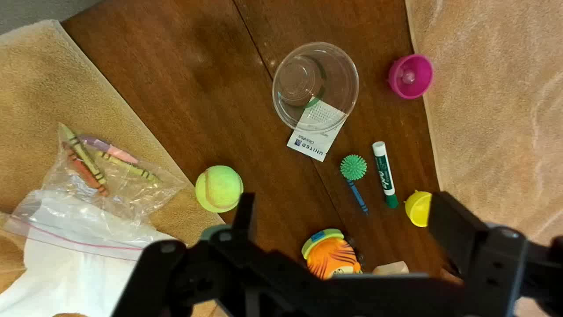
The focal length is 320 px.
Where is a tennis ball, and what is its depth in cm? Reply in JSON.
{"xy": [219, 189], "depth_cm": 41.3}
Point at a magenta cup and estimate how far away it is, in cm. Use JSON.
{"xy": [420, 82], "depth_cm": 45.8}
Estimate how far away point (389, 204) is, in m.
0.540
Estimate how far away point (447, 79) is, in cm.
48.2
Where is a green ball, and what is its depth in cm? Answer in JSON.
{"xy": [354, 167], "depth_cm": 47.8}
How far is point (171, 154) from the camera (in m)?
0.442
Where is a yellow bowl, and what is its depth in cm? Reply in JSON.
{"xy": [415, 208], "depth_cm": 54.3}
